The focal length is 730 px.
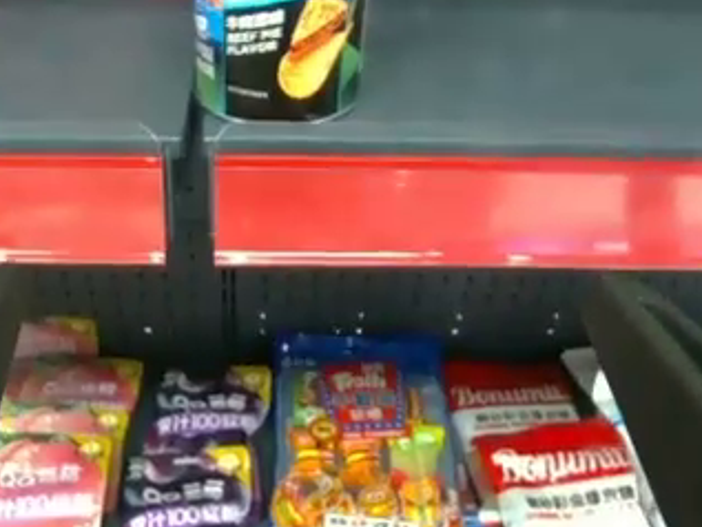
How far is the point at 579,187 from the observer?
0.883ft

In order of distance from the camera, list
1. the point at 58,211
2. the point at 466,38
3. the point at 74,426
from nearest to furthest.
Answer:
1. the point at 58,211
2. the point at 466,38
3. the point at 74,426

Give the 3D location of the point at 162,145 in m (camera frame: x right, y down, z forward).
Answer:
(-0.067, -0.042, 0.257)

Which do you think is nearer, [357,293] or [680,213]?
[680,213]

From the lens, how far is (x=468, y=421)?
66.2 centimetres

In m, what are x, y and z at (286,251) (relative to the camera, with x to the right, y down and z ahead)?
(-0.023, -0.004, 0.264)

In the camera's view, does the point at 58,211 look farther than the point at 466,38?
No

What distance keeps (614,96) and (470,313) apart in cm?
43.8

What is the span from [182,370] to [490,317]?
0.309 metres

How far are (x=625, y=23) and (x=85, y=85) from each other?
262 mm

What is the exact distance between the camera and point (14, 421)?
0.595 metres

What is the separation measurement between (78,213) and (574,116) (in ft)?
0.620

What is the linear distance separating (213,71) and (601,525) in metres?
0.495

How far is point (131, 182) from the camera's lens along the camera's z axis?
25.3 centimetres

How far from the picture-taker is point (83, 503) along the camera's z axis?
0.546 meters

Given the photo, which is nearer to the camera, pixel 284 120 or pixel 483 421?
pixel 284 120

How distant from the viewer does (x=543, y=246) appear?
0.895 ft

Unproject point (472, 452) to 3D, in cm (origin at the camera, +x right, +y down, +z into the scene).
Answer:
(10.5, 16.5, 62.9)

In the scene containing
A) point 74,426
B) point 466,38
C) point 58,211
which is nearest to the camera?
point 58,211

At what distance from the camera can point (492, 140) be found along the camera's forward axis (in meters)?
0.268

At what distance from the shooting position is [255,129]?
264 mm

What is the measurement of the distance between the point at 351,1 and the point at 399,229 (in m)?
0.080

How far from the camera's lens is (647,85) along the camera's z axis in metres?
0.319
